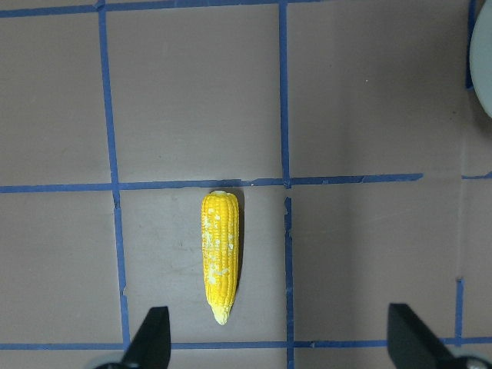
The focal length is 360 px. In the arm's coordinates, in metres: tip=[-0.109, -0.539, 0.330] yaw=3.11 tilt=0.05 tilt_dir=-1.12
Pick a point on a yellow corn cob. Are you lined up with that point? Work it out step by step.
Yellow corn cob: pixel (219, 205)
Going straight down, the gripper lands at: (264, 210)
Error right in the picture: about -0.057 m
Error up in the picture: about 0.013 m
Picture right, in the arm's axes = (cos(yaw), sin(yaw)) = (cos(3.11), sin(3.11)) = (-1.000, 0.032)
Picture up, in the arm's axes = (-sin(yaw), cos(yaw)) = (-0.032, -1.000)
Move = error right * picture right + error up * picture up = -0.057 * (-1.000, 0.032) + 0.013 * (-0.032, -1.000) = (0.057, -0.015) m
Goal = tip + move = (-0.109, -0.539) + (0.057, -0.015) = (-0.052, -0.554) m
Length of the move = sqrt(0.057^2 + (-0.015)^2) = 0.059 m
Lined up (within 0.02 m)? 0.059 >= 0.02, so no
